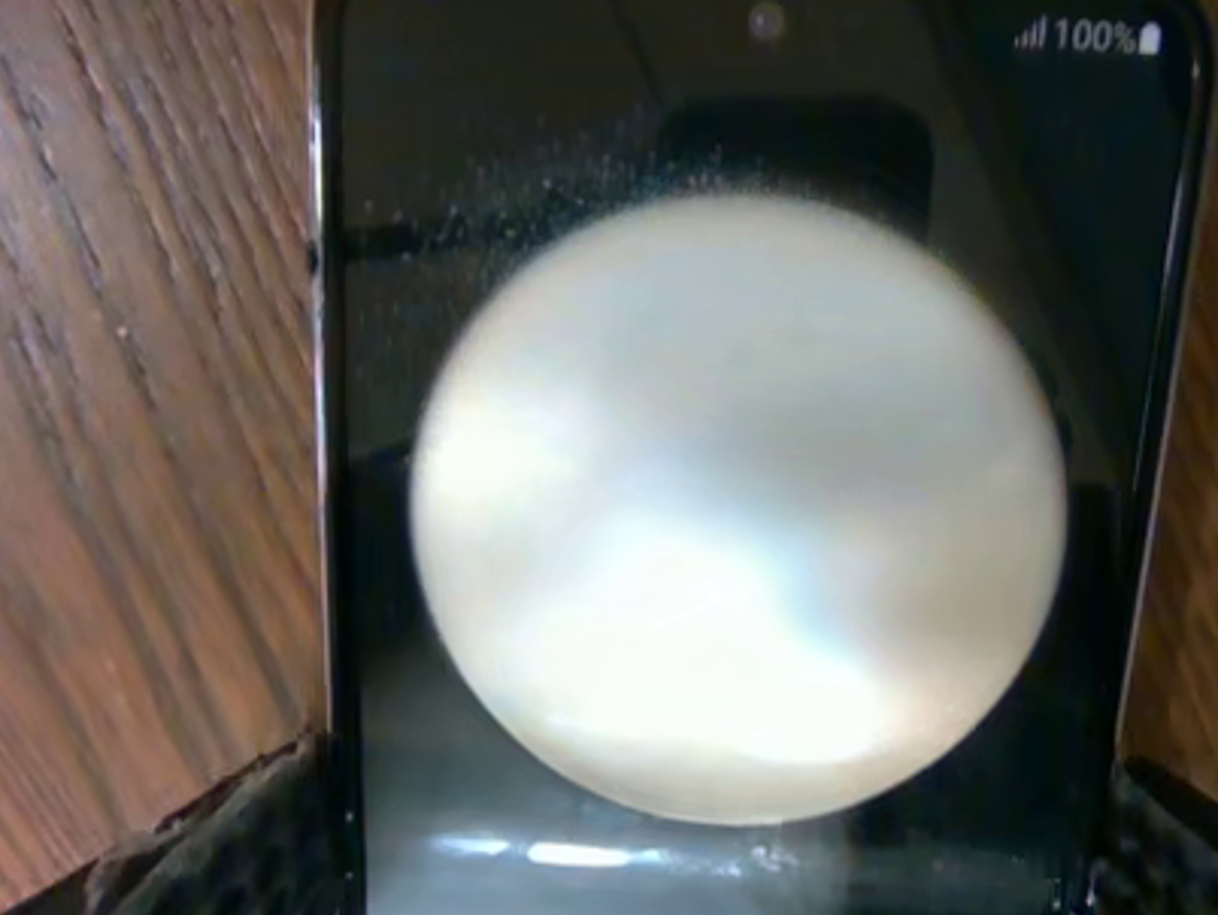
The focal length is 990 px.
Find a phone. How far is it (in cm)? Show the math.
Location: (574, 74)
Edge pixels: (322, 456), (1158, 463)
Size in pixels = √((1158 - 322)² + (463 - 456)²) = 836 px
Actual size ≈ 7.1 cm
Distance = focal length · actual size / size in pixels = 990 · 7.1 / 836 = 8.4 cm
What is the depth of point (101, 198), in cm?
8.8
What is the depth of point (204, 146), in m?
0.09
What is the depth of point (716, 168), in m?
0.08
